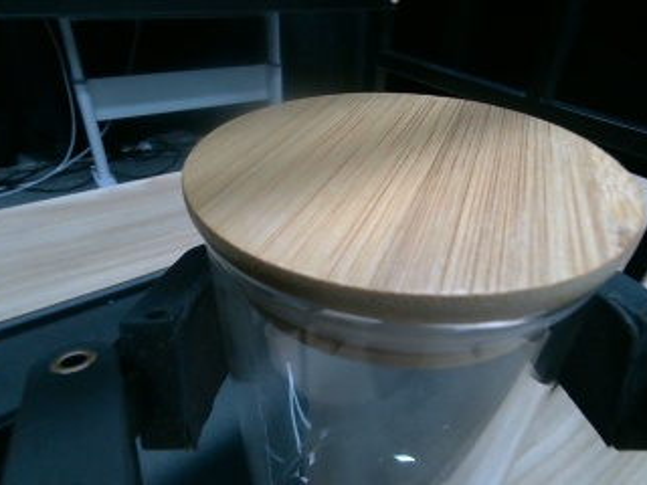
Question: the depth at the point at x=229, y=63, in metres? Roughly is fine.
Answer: The depth is 1.95 metres.

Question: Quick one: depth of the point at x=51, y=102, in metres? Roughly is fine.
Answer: The point at x=51, y=102 sits about 1.67 metres away.

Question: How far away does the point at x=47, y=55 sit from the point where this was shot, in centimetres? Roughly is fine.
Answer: Looks like 159 centimetres.

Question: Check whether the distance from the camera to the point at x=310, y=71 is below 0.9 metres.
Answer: no

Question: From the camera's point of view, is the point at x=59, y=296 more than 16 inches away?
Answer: no

